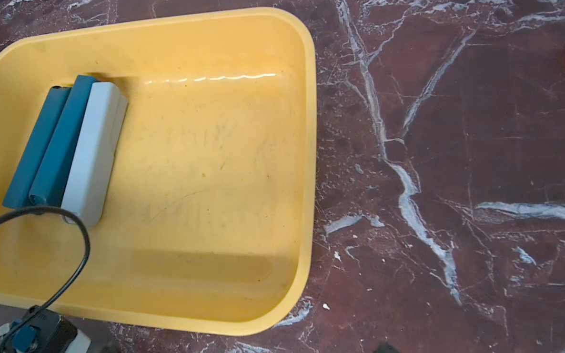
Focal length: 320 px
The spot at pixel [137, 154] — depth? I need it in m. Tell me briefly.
Looks like 0.332 m.

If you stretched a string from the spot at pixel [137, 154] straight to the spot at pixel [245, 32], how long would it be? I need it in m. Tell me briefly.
About 0.163 m apart.

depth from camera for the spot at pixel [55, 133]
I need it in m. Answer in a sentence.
The camera is 0.316 m from the spot at pixel [55, 133].

